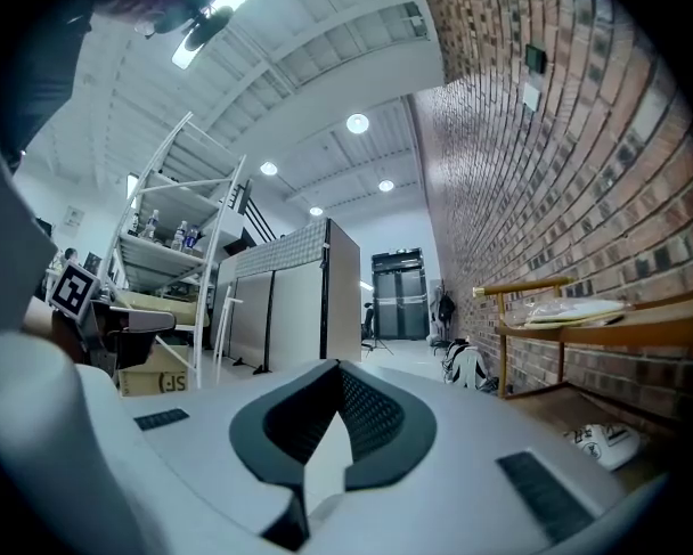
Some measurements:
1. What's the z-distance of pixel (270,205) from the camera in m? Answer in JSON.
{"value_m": 6.00}
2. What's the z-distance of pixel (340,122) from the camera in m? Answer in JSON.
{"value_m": 3.82}
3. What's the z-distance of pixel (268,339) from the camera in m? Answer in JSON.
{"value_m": 2.00}
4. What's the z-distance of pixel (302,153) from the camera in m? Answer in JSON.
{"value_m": 4.82}
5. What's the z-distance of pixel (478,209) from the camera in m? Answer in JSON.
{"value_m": 1.30}
